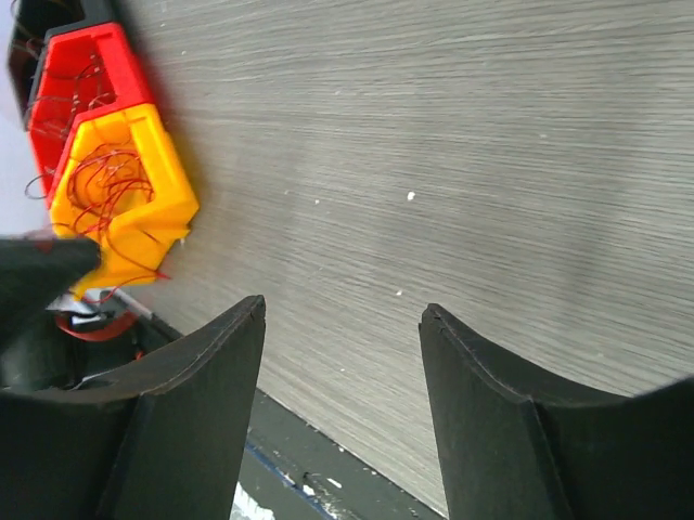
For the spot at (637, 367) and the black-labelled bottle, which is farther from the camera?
I can't see the black-labelled bottle here.
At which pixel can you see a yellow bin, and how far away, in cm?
(163, 206), 37.5 cm
